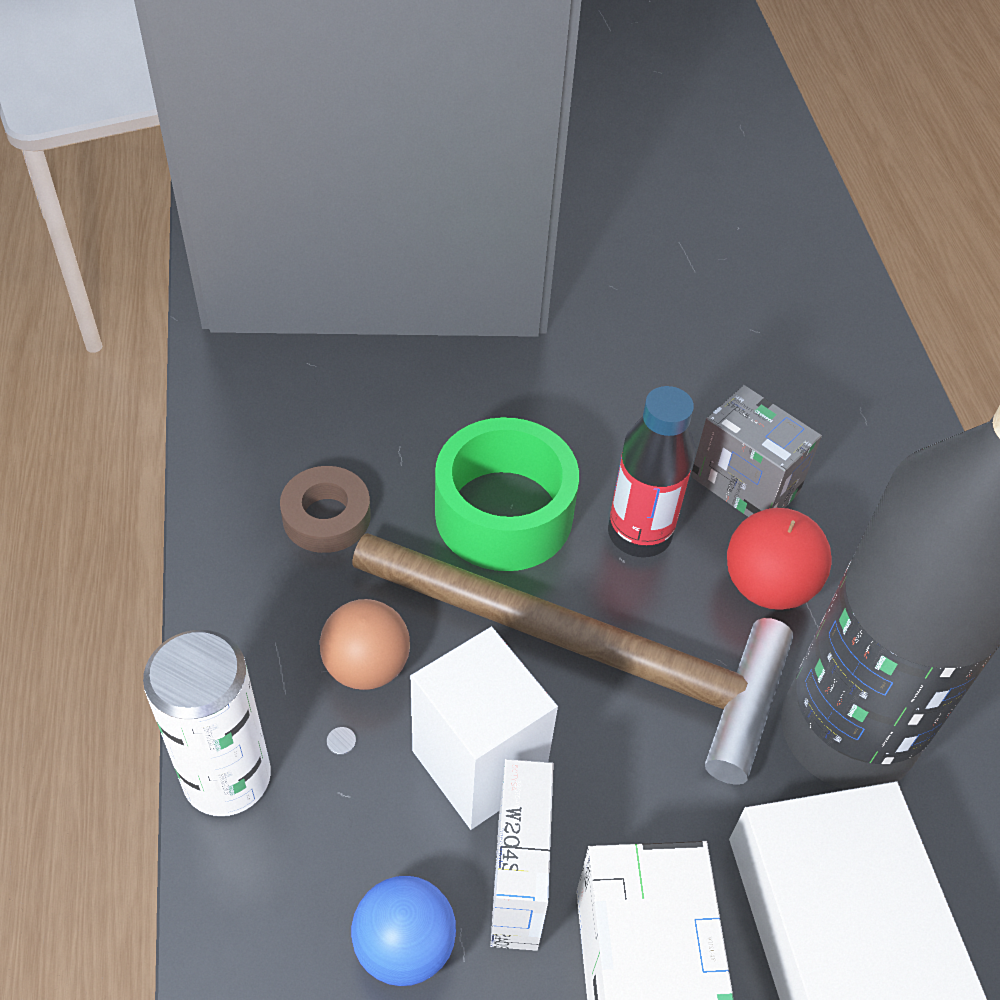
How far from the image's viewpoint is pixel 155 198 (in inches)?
96.60

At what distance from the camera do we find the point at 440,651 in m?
0.812

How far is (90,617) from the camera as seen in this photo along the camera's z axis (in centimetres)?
187.0

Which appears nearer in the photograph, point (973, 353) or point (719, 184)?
point (719, 184)

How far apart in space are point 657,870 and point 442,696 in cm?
14.8

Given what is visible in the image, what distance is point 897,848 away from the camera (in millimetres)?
693

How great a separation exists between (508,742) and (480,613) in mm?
154

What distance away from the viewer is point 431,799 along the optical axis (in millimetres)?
750

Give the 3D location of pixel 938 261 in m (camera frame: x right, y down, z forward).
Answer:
(0.868, -0.472, 2.443)

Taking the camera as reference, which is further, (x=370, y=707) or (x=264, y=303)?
(x=264, y=303)

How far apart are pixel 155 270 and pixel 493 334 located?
4.985ft

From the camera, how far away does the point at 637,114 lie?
117.4 centimetres

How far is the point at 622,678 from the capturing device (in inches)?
31.74

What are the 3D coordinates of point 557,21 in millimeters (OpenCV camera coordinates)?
(36, -298, 770)

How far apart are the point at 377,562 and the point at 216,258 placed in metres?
0.271

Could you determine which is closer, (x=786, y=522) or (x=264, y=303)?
(x=786, y=522)

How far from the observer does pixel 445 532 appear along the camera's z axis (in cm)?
85.5
